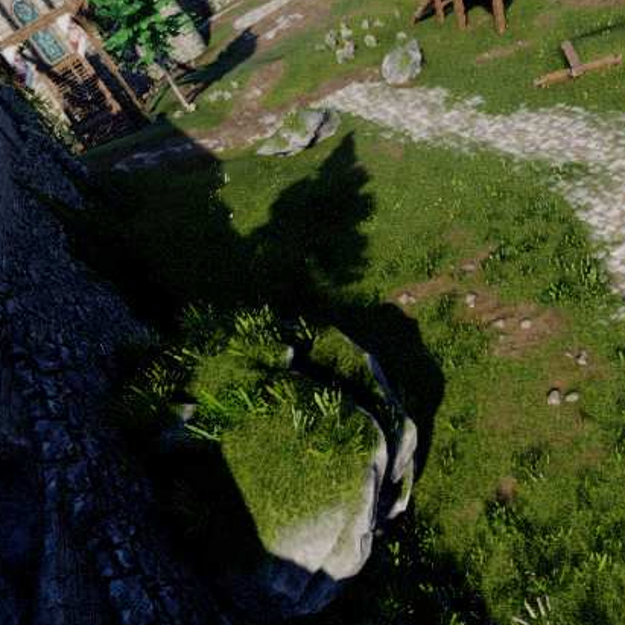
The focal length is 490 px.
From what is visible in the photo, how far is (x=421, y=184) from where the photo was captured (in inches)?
718

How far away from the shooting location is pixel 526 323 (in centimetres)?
1154

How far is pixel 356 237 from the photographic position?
17.5 metres

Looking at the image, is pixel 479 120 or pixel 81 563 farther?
pixel 479 120

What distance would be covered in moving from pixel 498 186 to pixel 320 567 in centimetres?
1373

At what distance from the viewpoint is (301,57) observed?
33.1 meters

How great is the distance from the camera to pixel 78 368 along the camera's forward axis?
9.70 metres

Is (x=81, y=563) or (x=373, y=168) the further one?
(x=373, y=168)

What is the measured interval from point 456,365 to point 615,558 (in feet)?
17.7

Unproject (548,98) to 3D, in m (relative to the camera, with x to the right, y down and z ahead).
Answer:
(8.97, -7.93, 18.90)

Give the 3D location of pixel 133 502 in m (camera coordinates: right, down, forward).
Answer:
(-2.87, 3.11, 7.80)

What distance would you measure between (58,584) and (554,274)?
12.3 meters

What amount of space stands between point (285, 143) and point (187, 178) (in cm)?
495

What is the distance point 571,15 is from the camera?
74.2ft

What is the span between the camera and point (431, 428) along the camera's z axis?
1066cm

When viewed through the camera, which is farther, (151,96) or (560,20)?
(151,96)

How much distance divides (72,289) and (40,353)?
4376 millimetres

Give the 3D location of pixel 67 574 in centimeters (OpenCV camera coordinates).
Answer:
(-302, 327, 594)

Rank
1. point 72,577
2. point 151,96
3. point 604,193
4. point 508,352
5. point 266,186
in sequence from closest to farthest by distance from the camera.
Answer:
point 72,577, point 508,352, point 604,193, point 266,186, point 151,96

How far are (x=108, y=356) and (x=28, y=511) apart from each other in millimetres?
5130

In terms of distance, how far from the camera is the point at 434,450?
10207 mm

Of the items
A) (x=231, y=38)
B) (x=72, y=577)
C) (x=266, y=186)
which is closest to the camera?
(x=72, y=577)

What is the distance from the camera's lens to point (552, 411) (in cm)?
969
